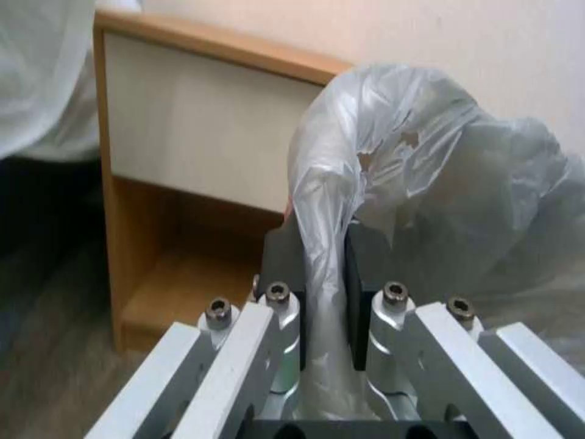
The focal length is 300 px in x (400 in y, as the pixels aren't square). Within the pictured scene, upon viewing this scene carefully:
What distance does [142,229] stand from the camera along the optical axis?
1.849 feet

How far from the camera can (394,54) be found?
67.3 centimetres

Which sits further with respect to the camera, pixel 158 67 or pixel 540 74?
pixel 540 74

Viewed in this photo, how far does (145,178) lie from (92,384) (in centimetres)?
28.7

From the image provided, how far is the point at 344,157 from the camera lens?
4.65 inches

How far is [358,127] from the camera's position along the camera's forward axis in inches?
5.01

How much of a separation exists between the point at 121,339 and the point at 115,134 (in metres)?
0.291

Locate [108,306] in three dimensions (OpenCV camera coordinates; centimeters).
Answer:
(-38.2, 13.6, 60.3)

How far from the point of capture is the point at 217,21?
0.656 m

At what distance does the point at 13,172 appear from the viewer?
375 mm

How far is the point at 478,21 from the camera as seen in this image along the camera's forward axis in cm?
65.8

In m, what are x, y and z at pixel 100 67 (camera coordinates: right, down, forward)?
(-0.253, -0.148, 0.383)

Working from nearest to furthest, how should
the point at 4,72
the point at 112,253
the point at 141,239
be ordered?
the point at 4,72 < the point at 112,253 < the point at 141,239

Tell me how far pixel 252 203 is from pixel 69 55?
0.244 meters

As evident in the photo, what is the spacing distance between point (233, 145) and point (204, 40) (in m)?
0.105

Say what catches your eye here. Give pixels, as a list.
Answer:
- bag [426,183]

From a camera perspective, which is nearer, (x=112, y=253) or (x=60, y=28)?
(x=60, y=28)

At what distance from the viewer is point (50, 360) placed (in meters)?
0.500
